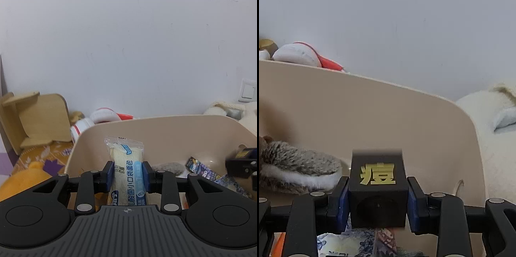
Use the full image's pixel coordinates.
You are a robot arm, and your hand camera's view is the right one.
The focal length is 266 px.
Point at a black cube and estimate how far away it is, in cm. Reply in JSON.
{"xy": [378, 188], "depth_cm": 12.2}
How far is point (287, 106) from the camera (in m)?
0.285
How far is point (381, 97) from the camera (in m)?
0.253
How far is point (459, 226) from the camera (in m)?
0.074
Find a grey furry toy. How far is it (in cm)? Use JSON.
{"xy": [301, 167], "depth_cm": 25.0}
